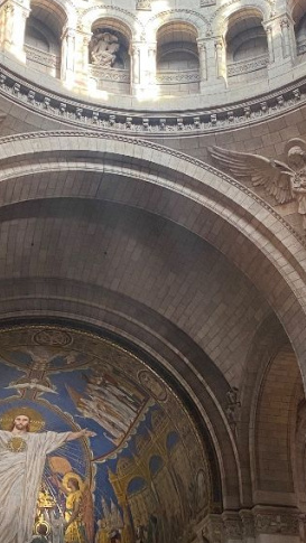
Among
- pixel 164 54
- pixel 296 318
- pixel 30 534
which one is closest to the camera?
pixel 296 318

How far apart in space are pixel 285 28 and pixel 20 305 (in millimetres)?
9524

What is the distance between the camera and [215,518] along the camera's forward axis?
910 inches

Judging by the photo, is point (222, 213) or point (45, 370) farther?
point (45, 370)

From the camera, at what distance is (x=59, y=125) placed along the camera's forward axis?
785 inches

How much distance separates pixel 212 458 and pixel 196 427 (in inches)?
37.7

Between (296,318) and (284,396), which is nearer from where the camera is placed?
(296,318)

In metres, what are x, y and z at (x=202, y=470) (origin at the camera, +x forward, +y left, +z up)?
(24.74, -1.27, -5.16)

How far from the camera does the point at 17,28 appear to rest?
20.8 m

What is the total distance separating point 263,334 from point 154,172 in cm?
510

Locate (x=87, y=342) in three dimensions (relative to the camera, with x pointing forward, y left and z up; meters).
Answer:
(25.43, 1.74, -1.89)

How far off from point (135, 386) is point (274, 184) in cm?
858

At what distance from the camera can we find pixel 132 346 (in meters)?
24.7

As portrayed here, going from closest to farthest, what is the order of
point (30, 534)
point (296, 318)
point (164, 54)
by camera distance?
point (296, 318) < point (164, 54) < point (30, 534)

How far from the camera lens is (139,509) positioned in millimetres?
28706

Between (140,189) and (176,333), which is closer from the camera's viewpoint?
(140,189)

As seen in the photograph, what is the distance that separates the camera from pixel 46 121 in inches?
780

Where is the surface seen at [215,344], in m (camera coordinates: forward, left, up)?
(23.89, -1.57, -1.82)

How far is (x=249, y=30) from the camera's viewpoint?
22644 mm

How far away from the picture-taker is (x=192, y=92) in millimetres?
21961

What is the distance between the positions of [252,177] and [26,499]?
1455cm

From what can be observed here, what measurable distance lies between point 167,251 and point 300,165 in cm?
499

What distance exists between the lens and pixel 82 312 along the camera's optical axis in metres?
24.7
